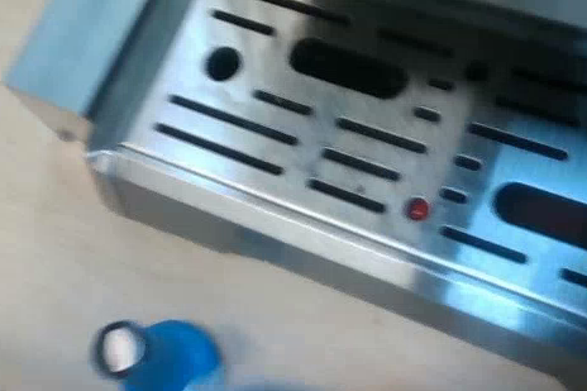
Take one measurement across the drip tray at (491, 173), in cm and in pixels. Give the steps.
True size ≈ 12.8 cm
Edges: (376, 300), (449, 21)
Size in pixels = √((449 - 376)² + (300 - 21)²) = 288 px
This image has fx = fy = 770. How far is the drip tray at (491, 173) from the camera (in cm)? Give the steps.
Depth = focal length × true size / size in pixels = 770 × 12.8 / 288 = 34.2 cm
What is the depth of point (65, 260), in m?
0.410
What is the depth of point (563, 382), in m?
0.325
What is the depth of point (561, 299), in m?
0.298
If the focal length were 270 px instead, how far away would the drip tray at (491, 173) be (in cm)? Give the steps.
Depth = focal length × true size / size in pixels = 270 × 12.8 / 288 = 12.0 cm
